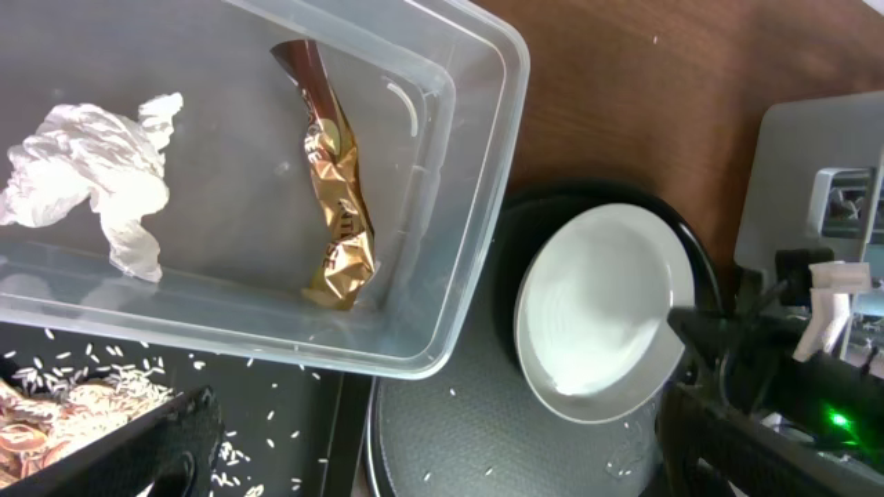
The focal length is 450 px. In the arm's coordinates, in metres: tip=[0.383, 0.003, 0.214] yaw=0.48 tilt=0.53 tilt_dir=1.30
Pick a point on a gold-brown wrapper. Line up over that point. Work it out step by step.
Gold-brown wrapper: pixel (346, 271)
Spot straight below the gripper: (323, 279)
Offset right in the image ≈ 0.013 m
Offset up in the image ≈ 0.006 m
Image right, in the arm's axes = (cos(yaw), sin(yaw)) = (cos(0.48), sin(0.48)) = (0.887, 0.462)
Image up, in the arm's axes = (-sin(yaw), cos(yaw)) = (-0.462, 0.887)
Move = offset right * image right + offset up * image up = 0.013 * (0.887, 0.462) + 0.006 * (-0.462, 0.887) = (0.009, 0.011) m
New position = tip + move = (0.383, 0.003) + (0.009, 0.011) = (0.392, 0.014) m
Distance to move = sqrt(0.009^2 + 0.011^2) = 0.014 m
Lined up before the move (within 0.02 m)? 0.014 < 0.02, so yes
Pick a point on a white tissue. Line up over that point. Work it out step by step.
White tissue: pixel (90, 156)
Spot straight below the gripper: (323, 279)
Offset right in the image ≈ -0.110 m
Offset up in the image ≈ 0.068 m
Image right, in the arm's axes = (cos(yaw), sin(yaw)) = (cos(0.48), sin(0.48)) = (0.887, 0.462)
Image up, in the arm's axes = (-sin(yaw), cos(yaw)) = (-0.462, 0.887)
Move = offset right * image right + offset up * image up = -0.110 * (0.887, 0.462) + 0.068 * (-0.462, 0.887) = (-0.129, 0.009) m
New position = tip + move = (0.383, 0.003) + (-0.129, 0.009) = (0.254, 0.012) m
Distance to move = sqrt((-0.129)^2 + 0.009^2) = 0.129 m
Lined up before the move (within 0.02 m)? 0.129 >= 0.02, so no
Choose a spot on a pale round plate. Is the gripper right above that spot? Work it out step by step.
Pale round plate: pixel (609, 276)
Spot straight below the gripper: (323, 279)
Offset right in the image ≈ 0.249 m
Offset up in the image ≈ -0.013 m
Image right, in the arm's axes = (cos(yaw), sin(yaw)) = (cos(0.48), sin(0.48)) = (0.887, 0.462)
Image up, in the arm's axes = (-sin(yaw), cos(yaw)) = (-0.462, 0.887)
Move = offset right * image right + offset up * image up = 0.249 * (0.887, 0.462) + (-0.013) * (-0.462, 0.887) = (0.227, 0.104) m
New position = tip + move = (0.383, 0.003) + (0.227, 0.104) = (0.610, 0.107) m
Distance to move = sqrt(0.227^2 + 0.104^2) = 0.250 m
Lined up (within 0.02 m)? 0.250 >= 0.02, so no
